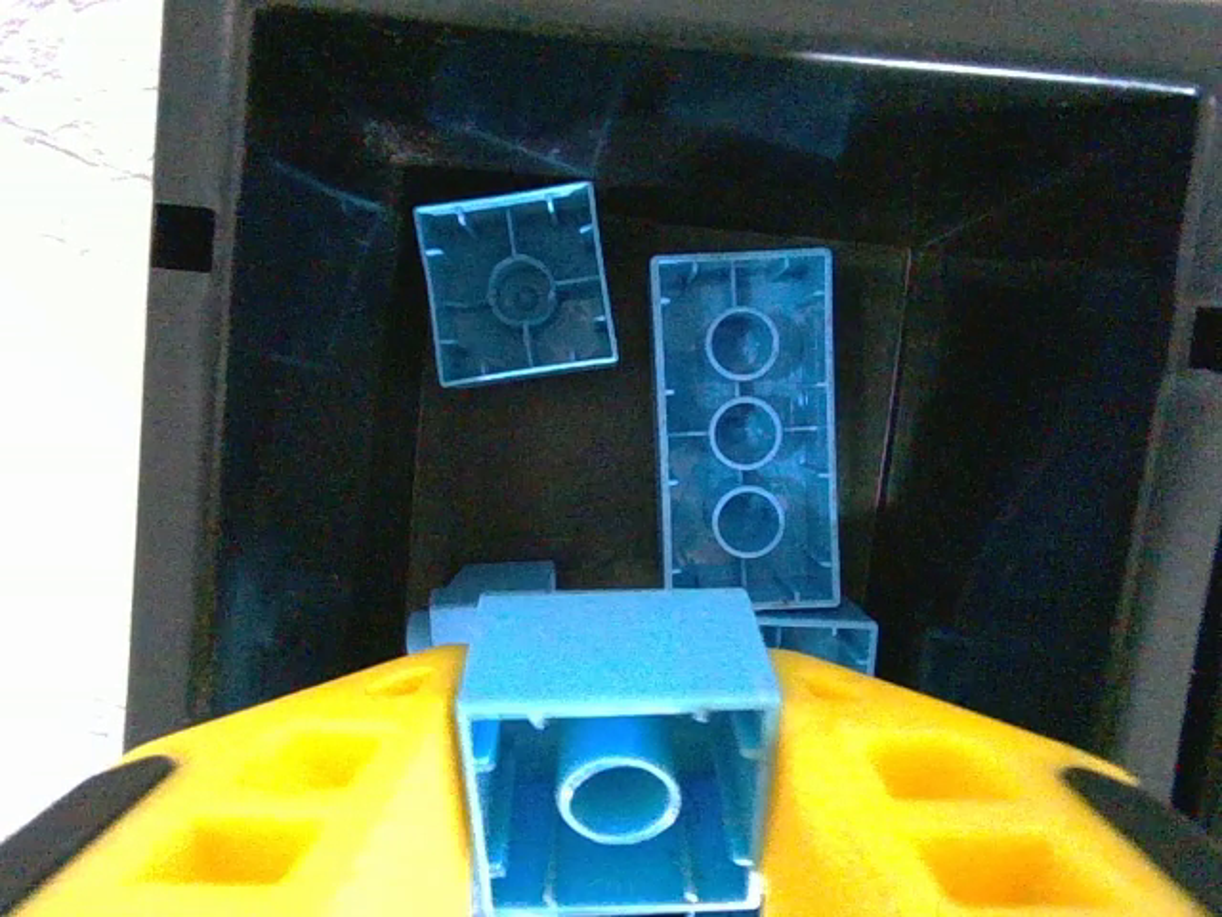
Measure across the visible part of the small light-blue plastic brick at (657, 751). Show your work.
Actual size: about 3.2 cm
Endpoints: (463, 756), (772, 749)
Apparent size = sqrt((772 - 463)^2 + (756 - 749)^2) = 309 px
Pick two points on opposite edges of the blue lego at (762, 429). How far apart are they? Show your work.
Actual size: about 3.1 cm
Endpoints: (659, 432), (833, 428)
Apparent size = sqrt((833 - 659)^2 + (432 - 428)^2) = 174 px
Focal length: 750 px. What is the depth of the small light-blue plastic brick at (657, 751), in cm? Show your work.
Depth = focal length * actual size / apparent size = 750 * 3.2 / 309 = 7.8 cm
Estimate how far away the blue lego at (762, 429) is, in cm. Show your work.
Depth = focal length * actual size / apparent size = 750 * 3.1 / 174 = 13.4 cm
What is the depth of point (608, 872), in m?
0.084
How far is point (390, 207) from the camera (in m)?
0.129
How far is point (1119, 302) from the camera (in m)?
0.088
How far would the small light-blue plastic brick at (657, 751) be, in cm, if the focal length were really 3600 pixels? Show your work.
Depth = focal length * actual size / apparent size = 3600 * 3.2 / 309 = 37.3 cm
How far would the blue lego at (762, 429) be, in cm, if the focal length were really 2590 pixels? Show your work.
Depth = focal length * actual size / apparent size = 2590 * 3.1 / 174 = 46.1 cm
